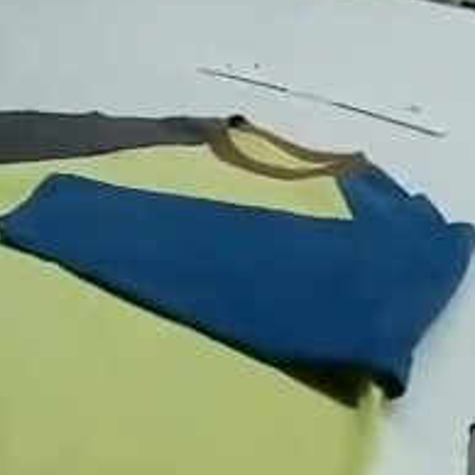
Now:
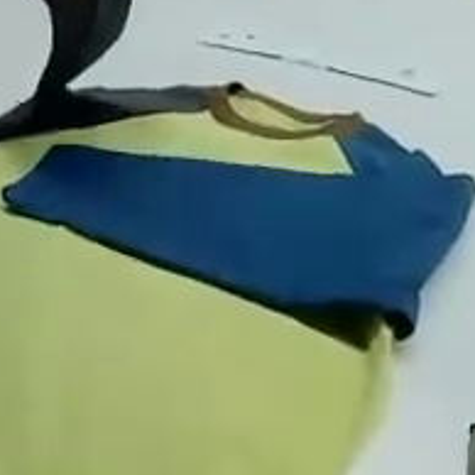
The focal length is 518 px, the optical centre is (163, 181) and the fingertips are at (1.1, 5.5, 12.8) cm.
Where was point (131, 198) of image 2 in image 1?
[125, 236]
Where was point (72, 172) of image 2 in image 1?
[66, 205]
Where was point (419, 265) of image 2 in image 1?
[414, 321]
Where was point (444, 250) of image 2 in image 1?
[440, 305]
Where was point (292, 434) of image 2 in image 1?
out of view
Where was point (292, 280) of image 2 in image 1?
[283, 331]
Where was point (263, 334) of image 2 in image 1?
[251, 386]
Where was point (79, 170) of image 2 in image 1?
[74, 203]
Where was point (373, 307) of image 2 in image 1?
[364, 365]
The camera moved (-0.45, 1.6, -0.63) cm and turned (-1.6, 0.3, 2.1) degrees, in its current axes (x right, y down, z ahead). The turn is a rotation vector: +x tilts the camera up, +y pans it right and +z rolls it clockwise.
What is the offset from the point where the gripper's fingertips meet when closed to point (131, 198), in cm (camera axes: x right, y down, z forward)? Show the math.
In image 1: (125, 236)
Lens distortion: small
Corrected for the turn = (125, 236) rotated by (1.6, -0.3, -2.1) degrees = (124, 223)
Parallax in y = 223 - 198 = 25 px
Pixels from centre = 223 - 181 = 42 px
Depth = (focal length × move down - pixels from centre × move ahead) / parallax = (518 × 1.6 - 42 × (-0.63)) / 25 = (828.8 - (-26.46)) / 25 = 855.26 / 25 = 34.2 cm
Right of the camera = (x - centre x) × depth / focal length = (131 - 163) × 34.2 / 518 = -2.1 cm
Down from the camera = (y - centre y) × depth / focal length = (198 - 181) × 34.2 / 518 = 1.1 cm
Offset = (right, down, depth) - fingertips = (-2.1, 1.1, 34.2) - (1.1, 5.5, 12.8) = (-3.2, -4.4, 21.4) cm
If I closed now, would that point be between the fingertips? no
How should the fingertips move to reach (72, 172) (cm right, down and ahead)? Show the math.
In image 1: (66, 205)
Lens distortion: small
Corrected for the turn = (66, 205) rotated by (1.6, -0.3, -2.1) degrees = (64, 194)
Parallax in y = 194 - 172 = 22 px
Pixels from centre = 194 - 181 = 13 px
Depth = (focal length × move down - pixels from centre × move ahead) / parallax = (518 × 1.6 - 13 × (-0.63)) / 22 = (828.8 - (-8.19)) / 22 = 836.99 / 22 = 38.0 cm
Right of the camera = (x - centre x) × depth / focal length = (72 - 163) × 38.0 / 518 = -6.7 cm
Down from the camera = (y - centre y) × depth / focal length = (172 - 181) × 38.0 / 518 = -0.7 cm
Offset = (right, down, depth) - fingertips = (-6.7, -0.7, 38.0) - (1.1, 5.5, 12.8) = (-7.8, -6.2, 25.2) cm
If I closed now, would that point be between the fingertips? no
